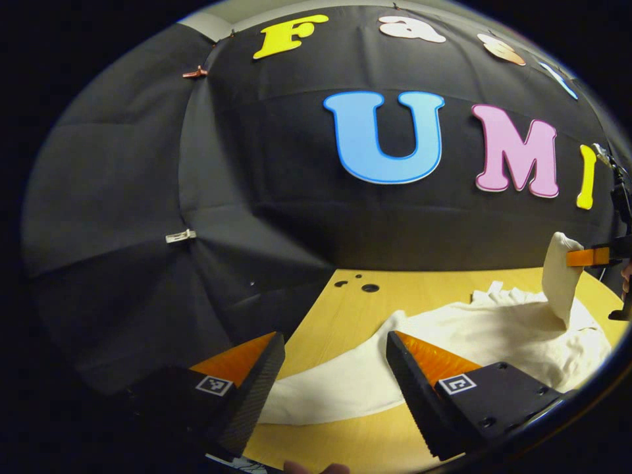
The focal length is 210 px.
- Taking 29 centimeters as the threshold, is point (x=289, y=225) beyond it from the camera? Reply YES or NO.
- YES.
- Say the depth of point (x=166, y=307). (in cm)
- 47.7 centimeters.
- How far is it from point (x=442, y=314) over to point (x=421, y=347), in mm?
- 396 millimeters.
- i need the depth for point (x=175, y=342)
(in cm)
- 46.4 centimeters.
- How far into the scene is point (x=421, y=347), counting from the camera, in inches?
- 4.1 inches.
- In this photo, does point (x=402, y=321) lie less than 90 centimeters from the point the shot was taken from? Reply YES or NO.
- YES.
